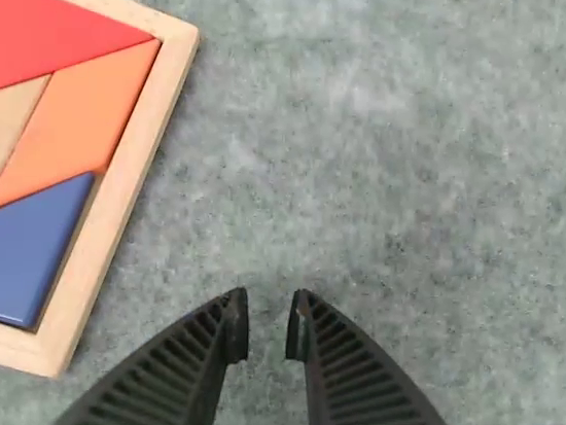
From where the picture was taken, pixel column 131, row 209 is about 143 mm away.
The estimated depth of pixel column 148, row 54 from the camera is 151 mm.
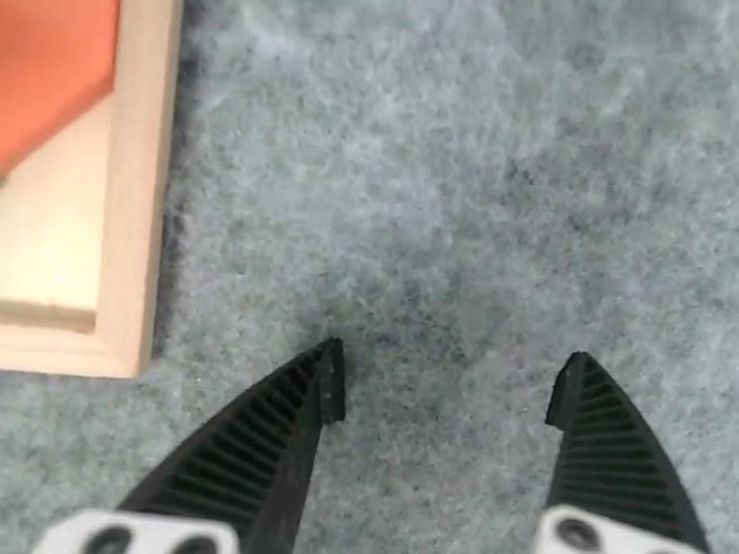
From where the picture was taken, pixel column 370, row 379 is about 125 mm away.
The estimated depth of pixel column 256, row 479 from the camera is 86 mm.
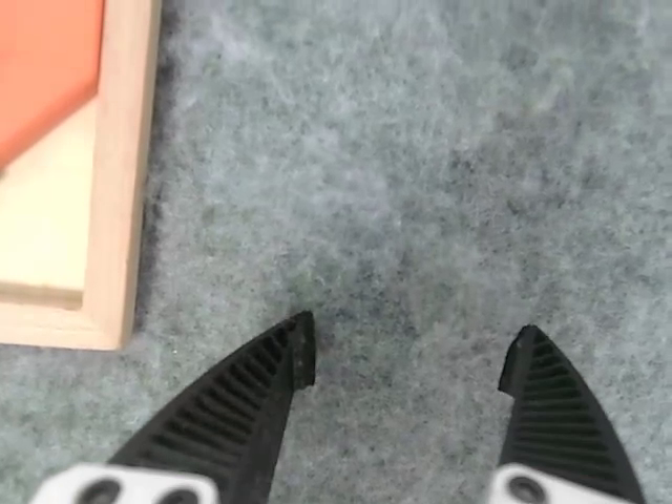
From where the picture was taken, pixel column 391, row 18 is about 116 mm away.
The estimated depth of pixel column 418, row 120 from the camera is 120 mm.
